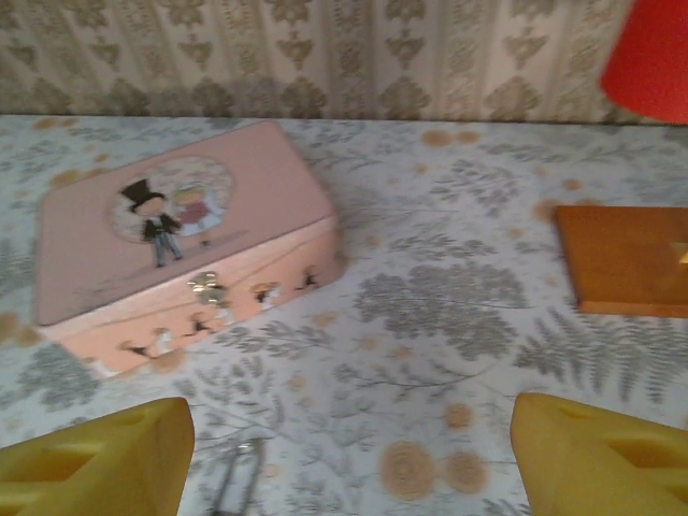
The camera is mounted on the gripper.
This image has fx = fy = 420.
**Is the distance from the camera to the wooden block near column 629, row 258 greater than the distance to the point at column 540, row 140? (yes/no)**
No

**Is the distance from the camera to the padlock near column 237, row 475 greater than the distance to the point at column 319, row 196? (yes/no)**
No

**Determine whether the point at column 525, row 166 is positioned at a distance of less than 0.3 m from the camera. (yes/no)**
No

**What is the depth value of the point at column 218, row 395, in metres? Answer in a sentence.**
From the lens, the point at column 218, row 395 is about 0.342 m away.

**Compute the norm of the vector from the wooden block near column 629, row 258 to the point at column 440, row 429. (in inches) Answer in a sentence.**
From the wooden block near column 629, row 258 to the point at column 440, row 429 it is 9.3 in.

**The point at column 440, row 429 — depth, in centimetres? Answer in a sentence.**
The estimated depth of the point at column 440, row 429 from the camera is 31.1 cm.

